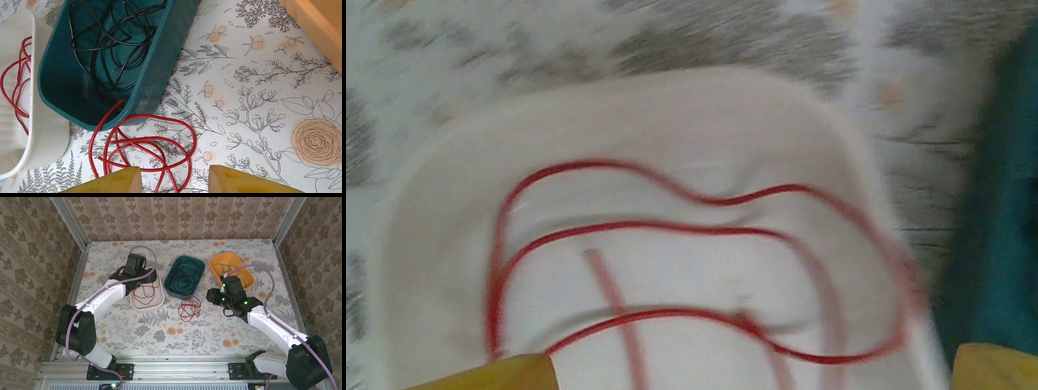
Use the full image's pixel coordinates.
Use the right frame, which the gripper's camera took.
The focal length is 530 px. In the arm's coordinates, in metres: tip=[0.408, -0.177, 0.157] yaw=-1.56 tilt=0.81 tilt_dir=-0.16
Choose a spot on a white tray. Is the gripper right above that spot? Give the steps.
White tray: at (425, 195)
Going straight down, the gripper lands at: (696, 372)
Offset right in the image ~ -0.109 m
Offset up in the image ~ 0.066 m
Image right, in the arm's axes = (cos(yaw), sin(yaw)) = (cos(-1.56), sin(-1.56)) = (0.011, -1.000)
Image up, in the arm's axes = (-sin(yaw), cos(yaw)) = (1.000, 0.011)
Move = offset right * image right + offset up * image up = -0.109 * (0.011, -1.000) + 0.066 * (1.000, 0.011) = (0.065, 0.110) m
New position = tip + move = (0.408, -0.177) + (0.065, 0.110) = (0.473, -0.067) m
Length of the move = sqrt(0.065**2 + 0.110**2) = 0.128 m
Lined up (within 0.02 m)? 0.128 >= 0.02, so no
